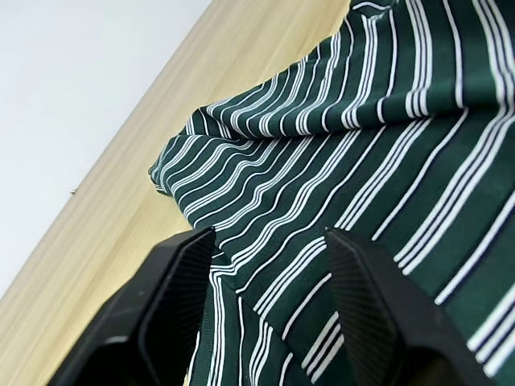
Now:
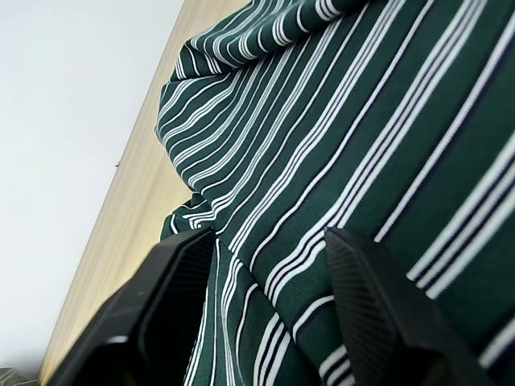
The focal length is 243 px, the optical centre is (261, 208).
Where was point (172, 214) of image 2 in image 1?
hidden
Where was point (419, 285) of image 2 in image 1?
on the gripper
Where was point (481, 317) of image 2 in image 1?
on the gripper
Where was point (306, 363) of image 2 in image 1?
on the gripper
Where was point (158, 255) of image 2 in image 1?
on the gripper
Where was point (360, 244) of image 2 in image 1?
on the gripper
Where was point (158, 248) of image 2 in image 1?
on the gripper
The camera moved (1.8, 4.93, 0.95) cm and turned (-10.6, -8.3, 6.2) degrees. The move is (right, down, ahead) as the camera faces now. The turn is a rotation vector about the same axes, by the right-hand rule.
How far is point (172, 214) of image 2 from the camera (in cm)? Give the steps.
In image 1: hidden, so can't triangulate
Depth: about 21.4 cm
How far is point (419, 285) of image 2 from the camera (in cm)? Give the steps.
In image 1: it moves with the camera, so can't triangulate
Depth: about 8.1 cm
